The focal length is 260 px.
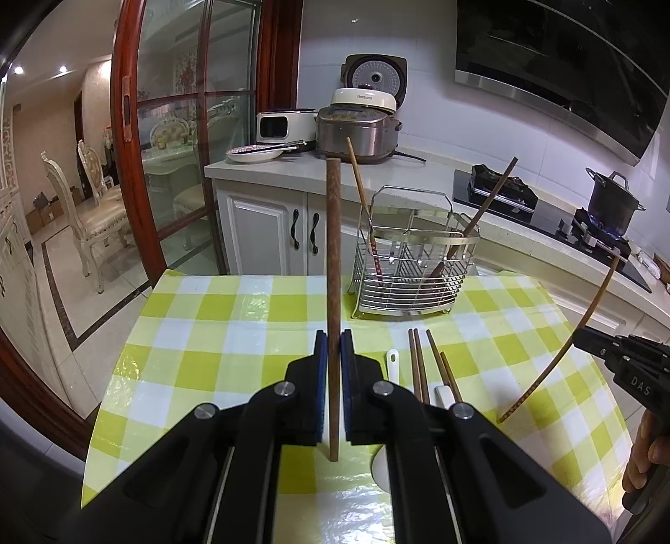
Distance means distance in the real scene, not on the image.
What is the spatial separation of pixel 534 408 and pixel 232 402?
0.388 meters

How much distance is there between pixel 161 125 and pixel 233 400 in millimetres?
899

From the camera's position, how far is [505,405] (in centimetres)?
24.8

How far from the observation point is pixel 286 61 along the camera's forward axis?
904 millimetres

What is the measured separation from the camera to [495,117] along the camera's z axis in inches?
29.03

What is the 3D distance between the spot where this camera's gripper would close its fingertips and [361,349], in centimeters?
20.8

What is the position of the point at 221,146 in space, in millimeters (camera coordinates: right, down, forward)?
(-491, -560, 943)

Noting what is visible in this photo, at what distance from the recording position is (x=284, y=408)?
0.071 meters

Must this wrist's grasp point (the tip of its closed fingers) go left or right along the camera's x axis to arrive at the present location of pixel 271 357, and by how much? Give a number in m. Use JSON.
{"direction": "left", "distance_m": 0.077}

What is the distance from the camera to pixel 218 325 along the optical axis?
0.336 metres

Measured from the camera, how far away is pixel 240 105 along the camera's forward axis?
0.927 metres

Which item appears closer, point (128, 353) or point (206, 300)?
point (128, 353)

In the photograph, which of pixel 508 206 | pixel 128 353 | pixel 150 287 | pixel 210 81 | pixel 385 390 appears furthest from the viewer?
pixel 150 287

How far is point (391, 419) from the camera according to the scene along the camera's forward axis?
6.3cm

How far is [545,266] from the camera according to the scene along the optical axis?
0.457m

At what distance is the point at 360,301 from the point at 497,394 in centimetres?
23.1

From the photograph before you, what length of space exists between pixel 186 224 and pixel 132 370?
0.827 meters

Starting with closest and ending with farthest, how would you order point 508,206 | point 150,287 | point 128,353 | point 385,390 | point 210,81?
point 385,390
point 128,353
point 508,206
point 210,81
point 150,287

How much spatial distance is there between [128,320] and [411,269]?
1.612 m

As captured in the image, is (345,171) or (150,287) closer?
(345,171)

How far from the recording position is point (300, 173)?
2.119 ft

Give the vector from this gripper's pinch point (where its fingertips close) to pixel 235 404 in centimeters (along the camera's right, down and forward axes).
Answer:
(-11.0, 10.8, 11.6)

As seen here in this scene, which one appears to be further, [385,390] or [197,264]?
[197,264]

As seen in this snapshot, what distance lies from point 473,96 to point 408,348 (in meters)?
1.011

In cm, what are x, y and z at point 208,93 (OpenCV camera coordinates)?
(-49.8, -72.0, 74.4)

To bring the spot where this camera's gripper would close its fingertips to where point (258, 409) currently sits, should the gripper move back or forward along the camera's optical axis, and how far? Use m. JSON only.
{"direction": "back", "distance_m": 0.063}

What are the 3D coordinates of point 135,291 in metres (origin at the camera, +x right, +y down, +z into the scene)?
(-1.348, 0.112, 1.373)
